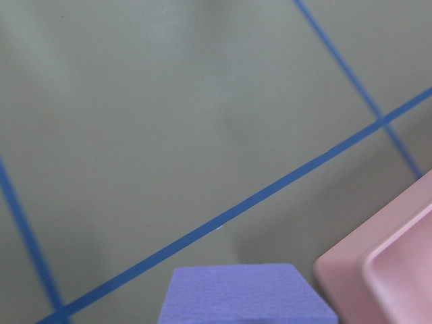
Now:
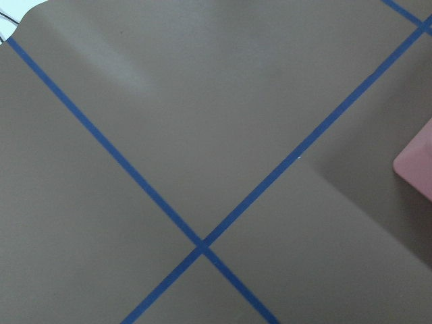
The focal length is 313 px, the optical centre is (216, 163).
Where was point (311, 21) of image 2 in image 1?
[275, 79]
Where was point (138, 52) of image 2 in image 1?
[70, 45]
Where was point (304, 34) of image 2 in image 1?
[263, 90]
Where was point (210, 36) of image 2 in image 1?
[163, 57]
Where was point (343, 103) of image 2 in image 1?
[284, 177]
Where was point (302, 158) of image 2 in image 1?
[225, 227]
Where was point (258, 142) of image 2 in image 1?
[180, 195]
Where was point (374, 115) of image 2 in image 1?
[313, 199]
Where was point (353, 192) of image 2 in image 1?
hidden
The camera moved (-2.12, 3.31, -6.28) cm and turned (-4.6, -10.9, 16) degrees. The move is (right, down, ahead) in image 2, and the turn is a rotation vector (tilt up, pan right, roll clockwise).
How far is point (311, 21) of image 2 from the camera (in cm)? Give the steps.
Same point in image 1: (275, 79)
Lens distortion: small
Without the rotation = (275, 79) rotated by (4.6, 10.9, -16) degrees = (310, 24)
Shift in y = 24 - 21 = 3 px, too small to triangulate
Estimated depth ≈ 41.5 cm
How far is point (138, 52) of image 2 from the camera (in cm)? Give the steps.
Same point in image 1: (70, 45)
Lens distortion: small
Without the rotation = (70, 45) rotated by (4.6, 10.9, -16) degrees = (106, 61)
Shift in x = 106 - 138 = -32 px
Pixels from centre = 106 - 216 = -110 px
Depth = (focal length * move right - pixels from centre * move ahead) / shift = (313 * (-2.12) - (-110) * (-6.28)) / (-32) = (-663.56 - 690.8) / (-32) = -1354.36 / (-32) = 42.3 cm
